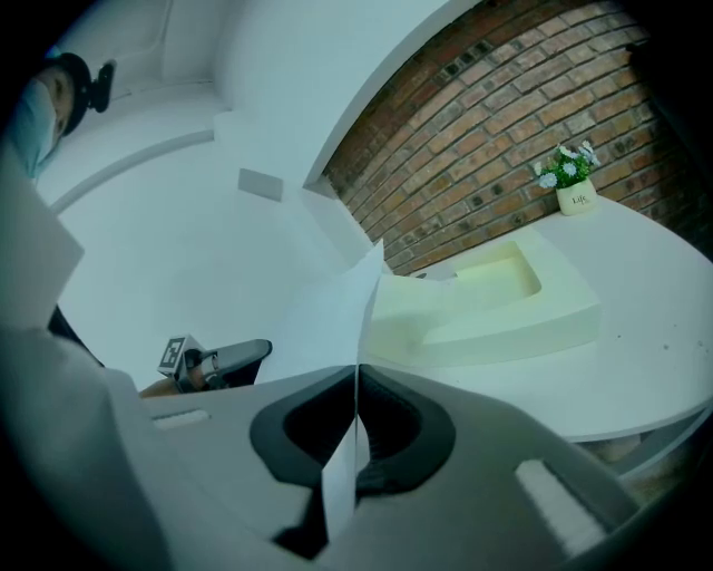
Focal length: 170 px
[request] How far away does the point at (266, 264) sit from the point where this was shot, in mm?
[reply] Roughly 637 mm
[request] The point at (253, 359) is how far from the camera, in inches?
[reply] Roughly 8.0 in
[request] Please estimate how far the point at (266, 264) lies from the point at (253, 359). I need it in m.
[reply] Roughly 0.525 m
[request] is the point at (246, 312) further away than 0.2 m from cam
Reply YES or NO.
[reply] YES
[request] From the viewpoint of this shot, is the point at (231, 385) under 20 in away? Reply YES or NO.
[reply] YES
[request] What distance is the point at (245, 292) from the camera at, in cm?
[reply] Roughly 55.8 cm
